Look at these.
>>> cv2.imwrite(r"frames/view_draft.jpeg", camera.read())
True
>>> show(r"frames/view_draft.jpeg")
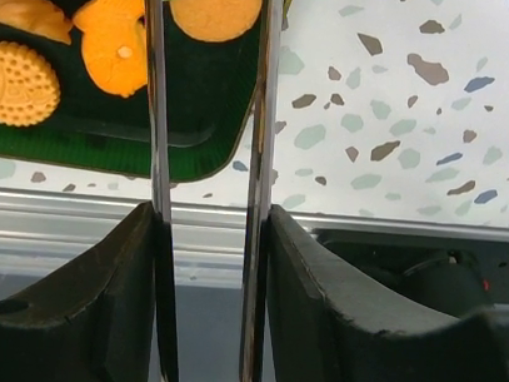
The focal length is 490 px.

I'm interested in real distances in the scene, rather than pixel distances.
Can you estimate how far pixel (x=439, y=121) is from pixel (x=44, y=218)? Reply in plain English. Roughly 262 millimeters in a straight line.
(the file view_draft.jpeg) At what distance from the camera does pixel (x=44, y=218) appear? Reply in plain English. Pixel (x=44, y=218) sits about 328 millimeters away.
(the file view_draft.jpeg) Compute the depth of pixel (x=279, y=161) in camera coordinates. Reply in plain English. Estimated at 312 millimeters.
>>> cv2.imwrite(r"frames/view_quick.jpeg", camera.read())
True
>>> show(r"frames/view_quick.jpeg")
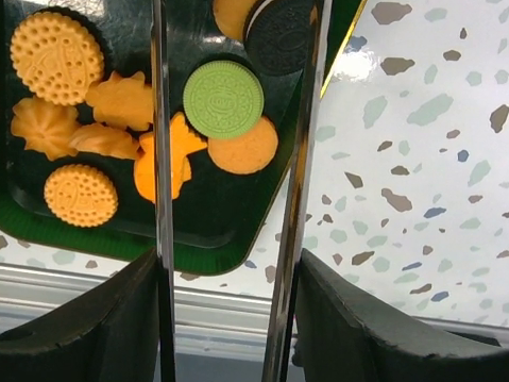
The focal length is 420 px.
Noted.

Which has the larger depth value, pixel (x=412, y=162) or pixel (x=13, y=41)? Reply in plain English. Pixel (x=412, y=162) is farther.
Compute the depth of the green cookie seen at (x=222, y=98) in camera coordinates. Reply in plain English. Around 234 millimeters.
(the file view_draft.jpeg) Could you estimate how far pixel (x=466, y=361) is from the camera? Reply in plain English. The camera is 41 millimeters from pixel (x=466, y=361).
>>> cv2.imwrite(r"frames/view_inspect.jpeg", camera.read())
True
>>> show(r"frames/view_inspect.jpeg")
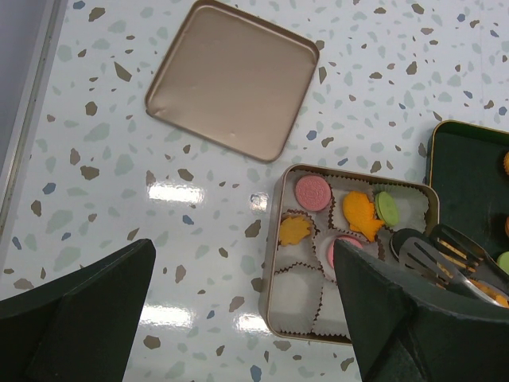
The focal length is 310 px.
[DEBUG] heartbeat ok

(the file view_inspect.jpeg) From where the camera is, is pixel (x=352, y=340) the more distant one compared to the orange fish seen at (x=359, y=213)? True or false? False.
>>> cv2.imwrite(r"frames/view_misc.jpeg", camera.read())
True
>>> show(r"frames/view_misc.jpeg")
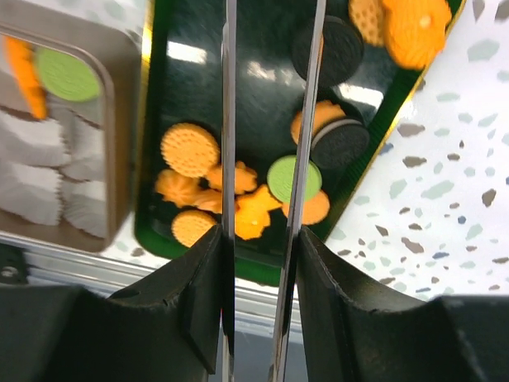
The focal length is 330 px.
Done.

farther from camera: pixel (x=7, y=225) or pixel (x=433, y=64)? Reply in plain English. That's pixel (x=7, y=225).
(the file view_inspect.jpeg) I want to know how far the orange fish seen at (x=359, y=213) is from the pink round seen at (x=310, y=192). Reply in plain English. About 65 millimeters, straight-line.
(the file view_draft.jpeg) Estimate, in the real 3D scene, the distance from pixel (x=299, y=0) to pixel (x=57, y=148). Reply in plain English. Best guess: 153 millimeters.
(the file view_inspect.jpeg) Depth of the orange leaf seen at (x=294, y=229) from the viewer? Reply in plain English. That's 362 millimeters.
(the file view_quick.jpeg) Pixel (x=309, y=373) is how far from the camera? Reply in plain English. Approximately 115 millimeters.
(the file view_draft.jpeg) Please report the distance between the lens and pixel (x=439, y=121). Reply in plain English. Roughly 301 millimeters.
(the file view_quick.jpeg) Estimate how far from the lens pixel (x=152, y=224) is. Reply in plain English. Looks like 303 millimeters.
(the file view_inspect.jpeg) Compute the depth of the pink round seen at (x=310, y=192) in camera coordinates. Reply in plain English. Somewhere near 369 millimeters.
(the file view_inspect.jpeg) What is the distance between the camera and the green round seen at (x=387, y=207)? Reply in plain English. It's 374 millimeters away.
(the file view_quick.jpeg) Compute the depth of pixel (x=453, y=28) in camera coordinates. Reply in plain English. Around 238 millimeters.
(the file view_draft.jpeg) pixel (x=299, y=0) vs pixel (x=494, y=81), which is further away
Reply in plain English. Pixel (x=494, y=81), by depth.
